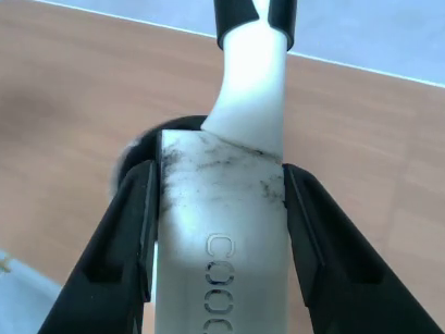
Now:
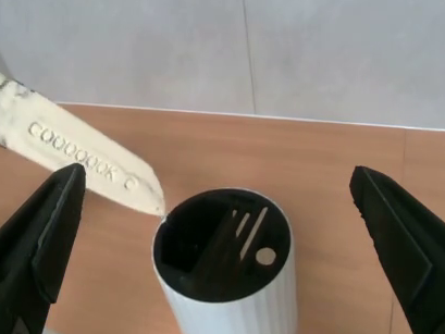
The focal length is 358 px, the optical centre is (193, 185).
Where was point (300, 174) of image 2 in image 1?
[300, 118]
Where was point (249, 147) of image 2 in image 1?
hidden
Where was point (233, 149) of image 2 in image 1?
hidden
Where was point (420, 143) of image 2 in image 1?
[438, 100]
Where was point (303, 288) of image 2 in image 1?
hidden
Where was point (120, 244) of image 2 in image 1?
[90, 169]
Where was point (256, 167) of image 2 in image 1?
hidden
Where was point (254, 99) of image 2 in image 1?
hidden
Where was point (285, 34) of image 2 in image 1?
out of view
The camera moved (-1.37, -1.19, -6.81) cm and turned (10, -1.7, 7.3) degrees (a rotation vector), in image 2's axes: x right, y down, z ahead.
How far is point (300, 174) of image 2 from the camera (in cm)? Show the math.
In image 1: (300, 118)
Lens distortion: small
Corrected for the turn = (300, 118) rotated by (-10, 1.7, -7.3) degrees = (304, 167)
Shift in y = 167 - 174 = -7 px, too small to triangulate
Depth ≈ 71.1 cm
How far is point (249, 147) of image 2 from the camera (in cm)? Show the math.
In image 1: hidden, so can't triangulate
Depth ≈ 80.6 cm
